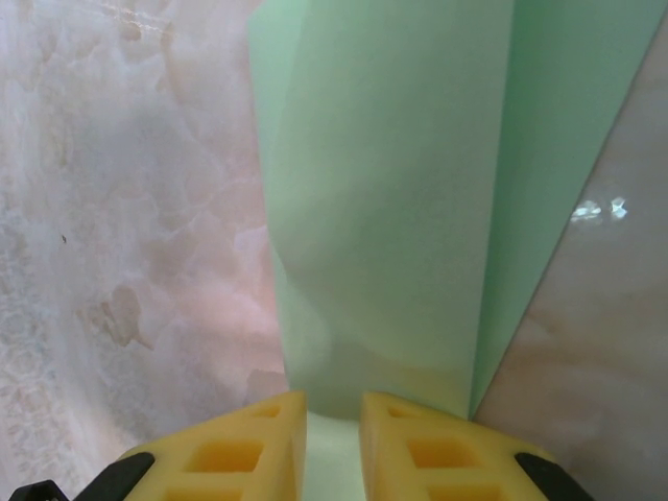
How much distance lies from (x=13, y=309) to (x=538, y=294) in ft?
1.16

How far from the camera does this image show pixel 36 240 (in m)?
0.23

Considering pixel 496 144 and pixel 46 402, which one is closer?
pixel 496 144

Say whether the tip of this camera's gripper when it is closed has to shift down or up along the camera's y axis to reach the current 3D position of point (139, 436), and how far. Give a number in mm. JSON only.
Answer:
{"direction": "down", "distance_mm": 47}

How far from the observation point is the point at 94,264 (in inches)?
7.14

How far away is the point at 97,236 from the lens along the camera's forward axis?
174mm

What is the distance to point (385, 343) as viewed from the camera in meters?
0.09

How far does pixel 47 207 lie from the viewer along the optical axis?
207mm

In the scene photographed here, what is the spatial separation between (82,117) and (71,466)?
23.6cm

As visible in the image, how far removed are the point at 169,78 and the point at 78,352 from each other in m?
0.17

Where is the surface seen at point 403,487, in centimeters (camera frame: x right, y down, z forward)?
(0.9, 3.2, 5.5)

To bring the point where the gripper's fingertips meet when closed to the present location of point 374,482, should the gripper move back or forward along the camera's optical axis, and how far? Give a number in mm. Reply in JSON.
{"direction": "back", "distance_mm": 18}

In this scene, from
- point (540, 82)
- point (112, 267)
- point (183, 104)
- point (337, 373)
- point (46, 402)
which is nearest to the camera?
point (540, 82)

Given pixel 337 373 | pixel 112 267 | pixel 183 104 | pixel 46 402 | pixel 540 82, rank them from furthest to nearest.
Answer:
pixel 46 402 → pixel 112 267 → pixel 183 104 → pixel 337 373 → pixel 540 82

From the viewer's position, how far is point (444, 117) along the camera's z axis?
0.07 metres

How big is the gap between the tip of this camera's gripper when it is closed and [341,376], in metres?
0.008

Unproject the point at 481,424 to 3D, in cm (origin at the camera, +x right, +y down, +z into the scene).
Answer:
(2.8, 3.2, 7.6)

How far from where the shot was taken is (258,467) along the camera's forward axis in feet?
0.20

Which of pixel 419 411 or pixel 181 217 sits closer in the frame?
pixel 419 411

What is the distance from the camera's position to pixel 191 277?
131mm

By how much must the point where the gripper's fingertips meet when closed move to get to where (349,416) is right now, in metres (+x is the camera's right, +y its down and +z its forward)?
(0.003, 0.003, 0.003)

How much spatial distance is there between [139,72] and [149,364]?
0.355 feet

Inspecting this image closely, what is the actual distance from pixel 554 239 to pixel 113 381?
20.0 centimetres

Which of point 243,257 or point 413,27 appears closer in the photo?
point 413,27

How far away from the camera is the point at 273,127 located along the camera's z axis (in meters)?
0.09

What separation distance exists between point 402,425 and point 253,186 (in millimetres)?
66

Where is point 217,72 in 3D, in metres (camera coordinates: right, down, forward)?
(-0.030, -0.047, 0.105)
